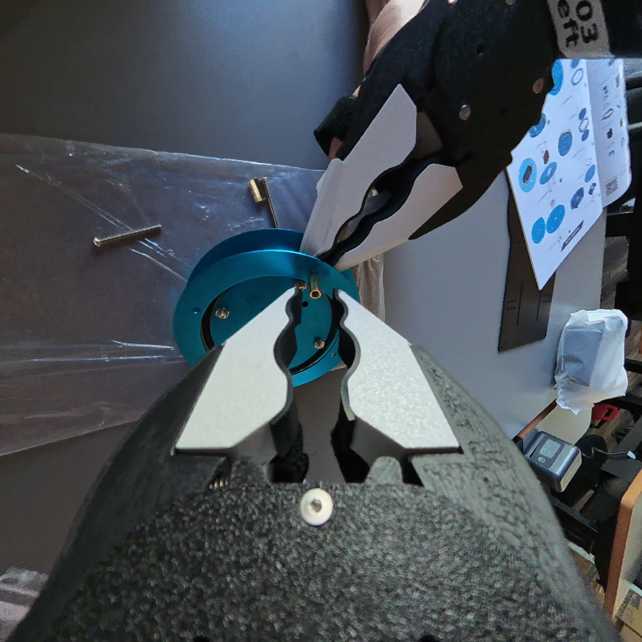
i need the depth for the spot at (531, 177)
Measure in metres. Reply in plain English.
The camera is separated from the spot at (531, 177) by 0.348 m.
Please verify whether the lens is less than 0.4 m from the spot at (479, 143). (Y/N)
Y
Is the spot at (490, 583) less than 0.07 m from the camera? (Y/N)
Y
